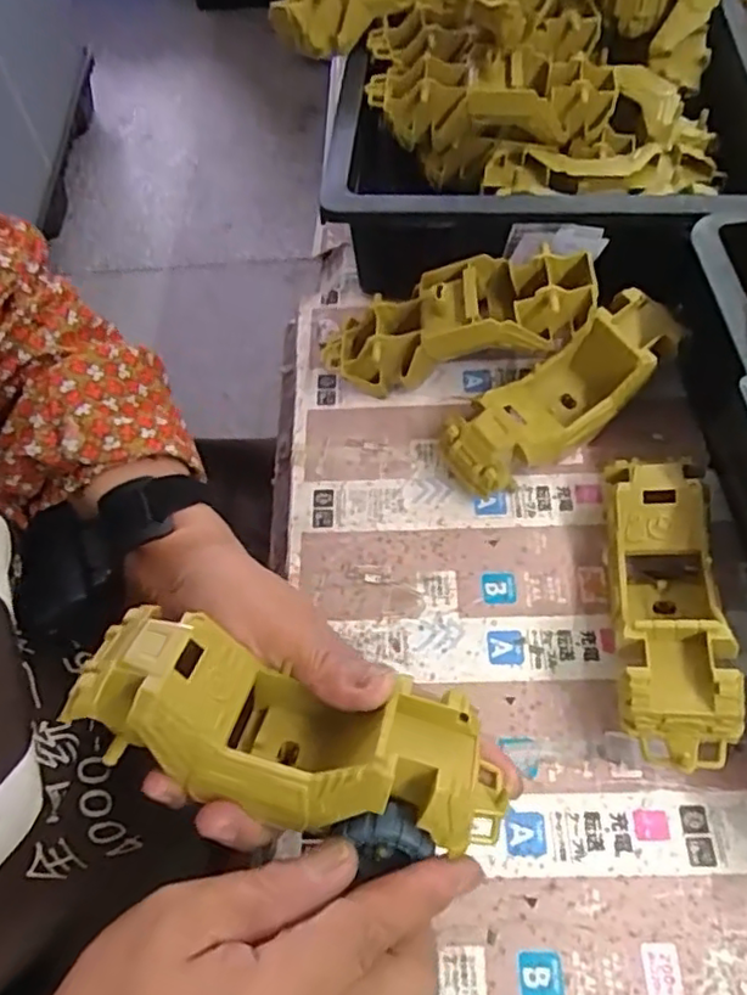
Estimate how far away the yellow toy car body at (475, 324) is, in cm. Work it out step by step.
Edges: (322, 353), (597, 284)
True size ≈ 18.6 cm
Size in pixels = sqrt((597 - 322)^2 + (353 - 284)^2) = 284 px
Focal length ≈ 710 px
Distance from the camera = focal length * true size / size in pixels = 710 * 18.6 / 284 = 46.5 cm
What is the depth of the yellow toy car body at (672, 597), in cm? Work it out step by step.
Edges: (660, 462), (688, 773)
True size ≈ 16.6 cm
Size in pixels = sqrt((688 - 660)^2 + (773 - 462)^2) = 312 px
Distance from the camera = focal length * true size / size in pixels = 710 * 16.6 / 312 = 37.8 cm
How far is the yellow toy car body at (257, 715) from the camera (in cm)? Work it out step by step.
Edges: (80, 672), (508, 804)
True size ≈ 17.9 cm
Size in pixels = sqrt((508 - 80)^2 + (804 - 672)^2) = 448 px
Distance from the camera = focal length * true size / size in pixels = 710 * 17.9 / 448 = 28.4 cm
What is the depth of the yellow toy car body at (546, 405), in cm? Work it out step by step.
Edges: (455, 479), (672, 316)
True size ≈ 17.0 cm
Size in pixels = sqrt((672 - 455)^2 + (479 - 316)^2) = 271 px
Distance from the camera = focal length * true size / size in pixels = 710 * 17.0 / 271 = 44.5 cm
